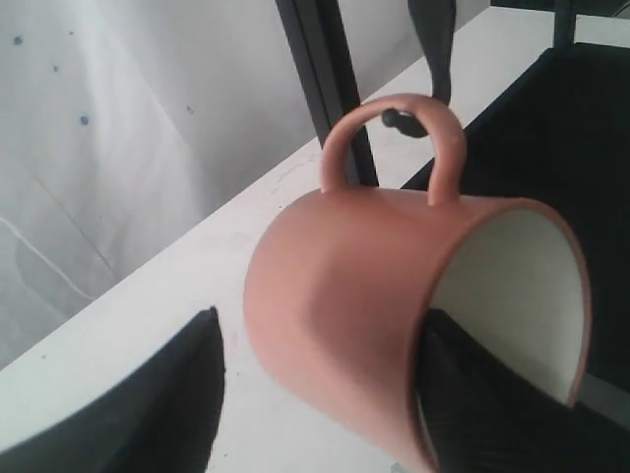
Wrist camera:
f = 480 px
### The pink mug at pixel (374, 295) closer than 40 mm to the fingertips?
yes

